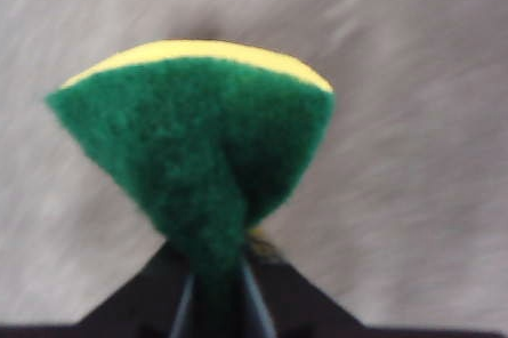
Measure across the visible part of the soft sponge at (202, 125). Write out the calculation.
True size ≈ 4.5 cm
Endpoints: (129, 193), (281, 54)
Apparent size = √((281 − 129)² + (193 − 54)²) = 206 px
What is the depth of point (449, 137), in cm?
15.5
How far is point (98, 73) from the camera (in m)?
0.101
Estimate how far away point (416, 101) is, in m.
0.156
